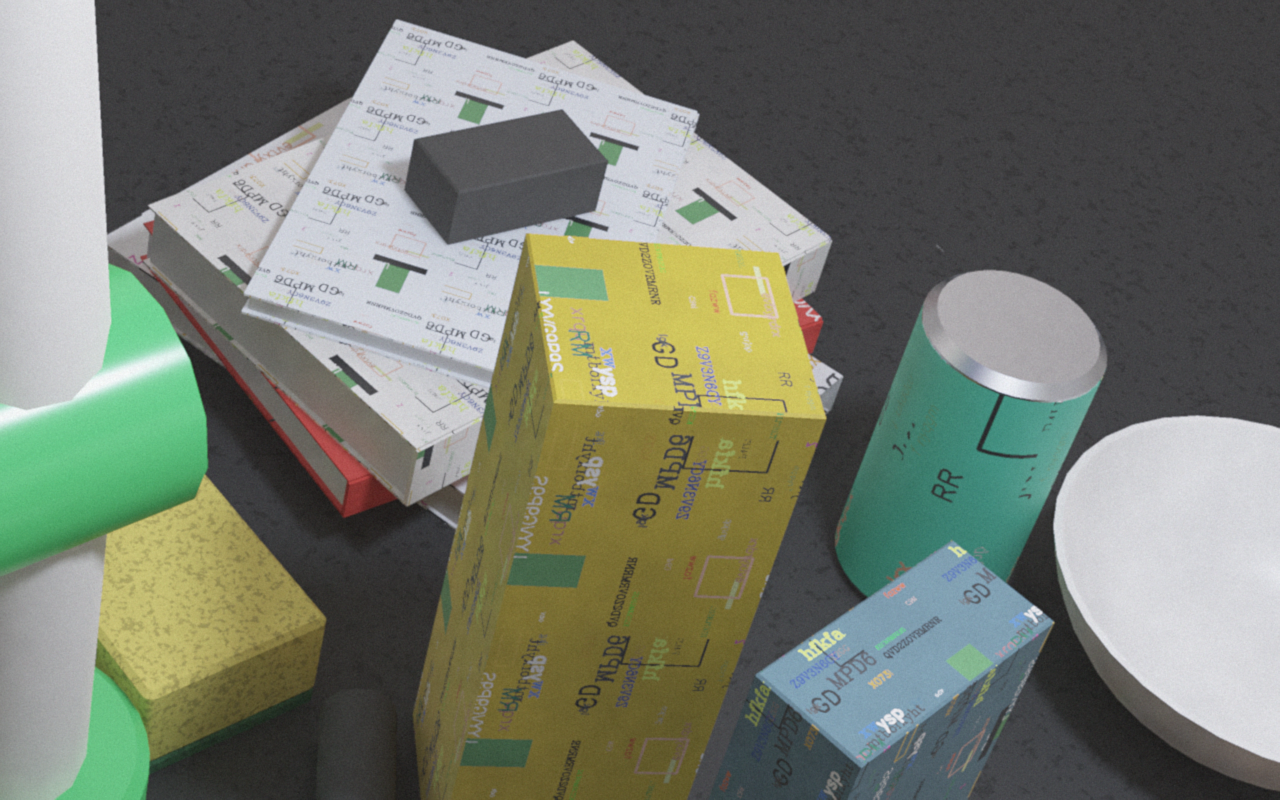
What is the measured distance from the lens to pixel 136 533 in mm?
773

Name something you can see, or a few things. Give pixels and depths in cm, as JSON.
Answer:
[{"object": "box", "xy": [615, 521], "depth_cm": 64.4}]

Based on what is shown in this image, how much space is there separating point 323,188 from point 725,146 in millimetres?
256

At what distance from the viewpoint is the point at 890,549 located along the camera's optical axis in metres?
0.86

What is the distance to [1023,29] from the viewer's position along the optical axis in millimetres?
1203

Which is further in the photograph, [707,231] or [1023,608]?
[707,231]

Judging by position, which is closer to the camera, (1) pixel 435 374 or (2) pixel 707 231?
(1) pixel 435 374

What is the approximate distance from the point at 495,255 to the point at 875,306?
0.21 meters

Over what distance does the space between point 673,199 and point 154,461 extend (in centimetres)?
35.6

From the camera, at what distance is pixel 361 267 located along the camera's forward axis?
33.25 inches

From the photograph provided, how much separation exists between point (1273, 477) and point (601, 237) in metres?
0.28

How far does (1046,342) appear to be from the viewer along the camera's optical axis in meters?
0.82

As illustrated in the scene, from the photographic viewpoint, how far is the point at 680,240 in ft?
2.99

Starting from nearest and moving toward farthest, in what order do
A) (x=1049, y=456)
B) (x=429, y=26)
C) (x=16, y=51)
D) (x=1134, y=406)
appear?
(x=16, y=51) → (x=1049, y=456) → (x=1134, y=406) → (x=429, y=26)

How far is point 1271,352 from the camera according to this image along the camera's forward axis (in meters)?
1.05

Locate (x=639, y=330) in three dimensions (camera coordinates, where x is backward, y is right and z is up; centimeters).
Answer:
(-63.7, 0.0, 1.9)

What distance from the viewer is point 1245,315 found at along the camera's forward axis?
1064 mm

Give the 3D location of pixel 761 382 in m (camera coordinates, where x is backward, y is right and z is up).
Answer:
(-0.632, 0.032, 0.005)
